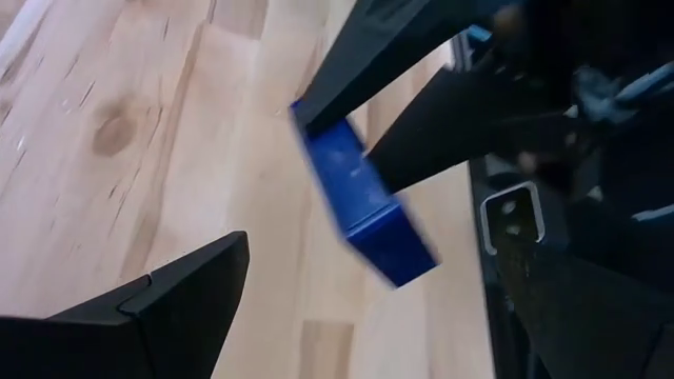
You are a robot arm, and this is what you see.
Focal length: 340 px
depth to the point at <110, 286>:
160 millimeters
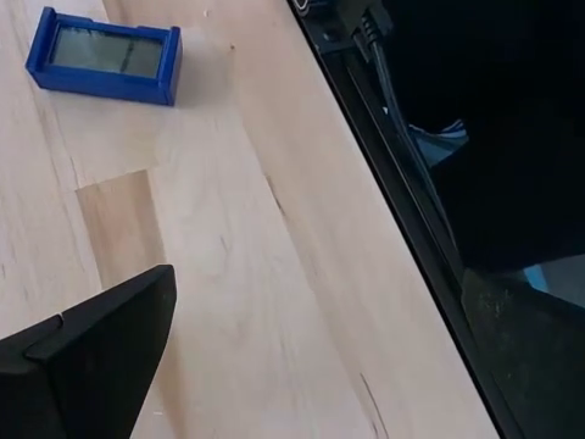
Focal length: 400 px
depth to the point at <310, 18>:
207 millimeters
